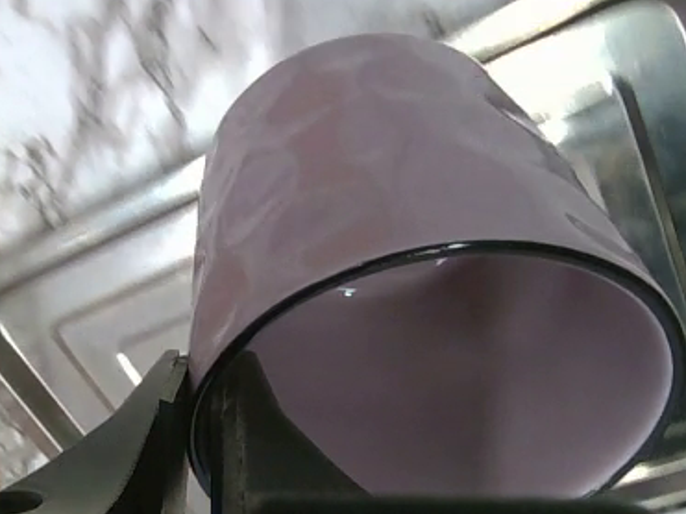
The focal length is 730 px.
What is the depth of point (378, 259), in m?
0.106
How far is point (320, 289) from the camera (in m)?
0.109
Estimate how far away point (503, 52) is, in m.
0.260
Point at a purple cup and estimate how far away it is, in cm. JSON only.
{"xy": [450, 318], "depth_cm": 18.3}
